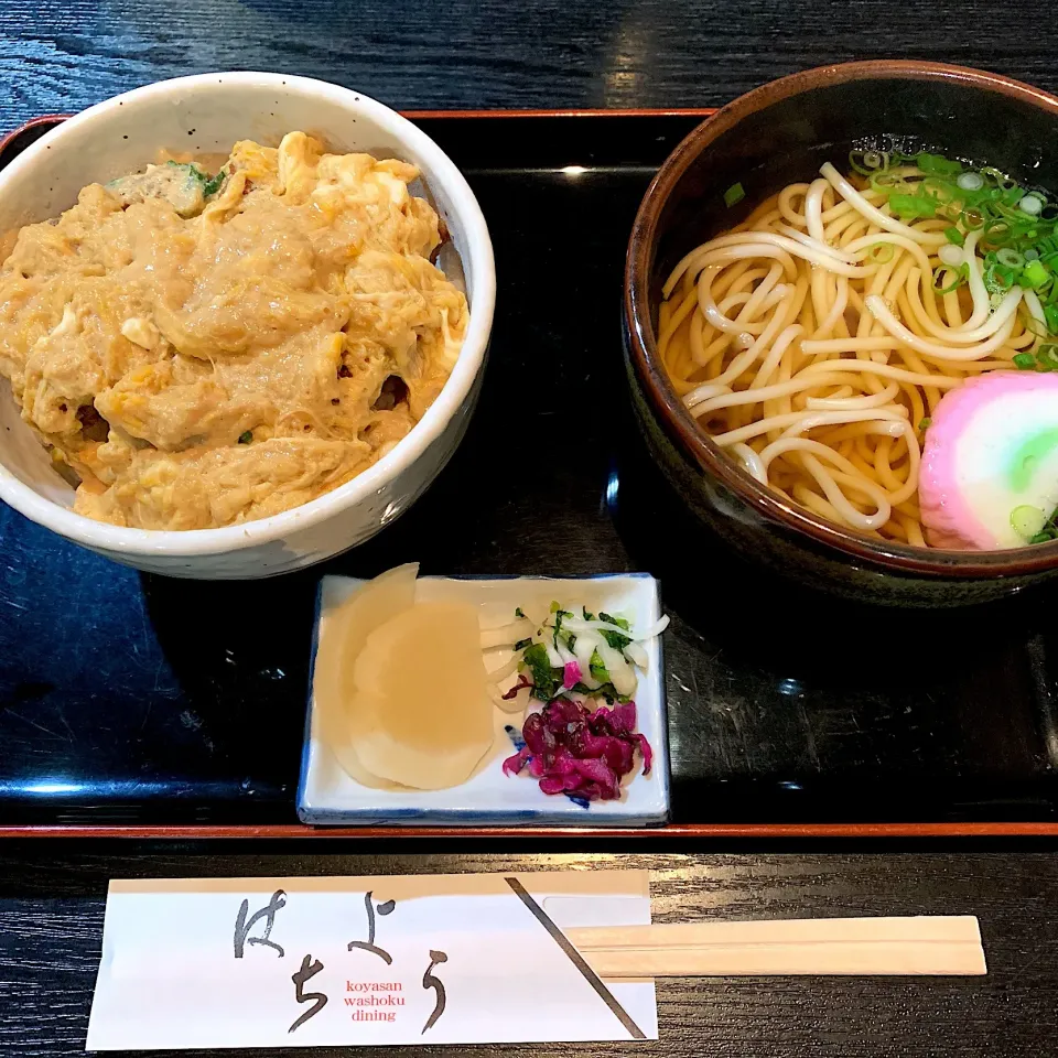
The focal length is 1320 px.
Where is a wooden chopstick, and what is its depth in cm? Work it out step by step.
Location: (786, 948)
Edge pixels: (578, 948), (978, 945)
Size in the image = sqrt((978 - 578)^2 + (948 - 945)^2) = 400 px
Actual size: about 10.2 cm
Depth = focal length * actual size / size in the image = 1320 * 10.2 / 400 = 33.7 cm
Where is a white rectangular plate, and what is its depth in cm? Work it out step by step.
Location: (489, 778)
Edge pixels: (298, 801), (661, 666)
Size in the image = sqrt((661 - 298)^2 + (801 - 666)^2) = 387 px
Actual size: about 10.0 cm
Depth = focal length * actual size / size in the image = 1320 * 10.0 / 387 = 34.1 cm
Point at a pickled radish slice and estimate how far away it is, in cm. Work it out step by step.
Location: (343, 656)
Edge pixels: (341, 766), (378, 576)
Size in the image = sqrt((378 - 341)^2 + (766 - 576)^2) = 194 px
Actual size: about 5.2 cm
Depth = focal length * actual size / size in the image = 1320 * 5.2 / 194 = 35.4 cm
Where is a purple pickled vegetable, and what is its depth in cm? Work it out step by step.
Location: (581, 748)
Edge pixels: (504, 762), (649, 746)
Size in the image = sqrt((649 - 504)^2 + (762 - 746)^2) = 146 px
Actual size: about 3.8 cm
Depth = focal length * actual size / size in the image = 1320 * 3.8 / 146 = 34.4 cm
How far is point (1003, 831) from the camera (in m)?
0.34
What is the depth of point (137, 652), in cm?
36.7
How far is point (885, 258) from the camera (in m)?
0.38
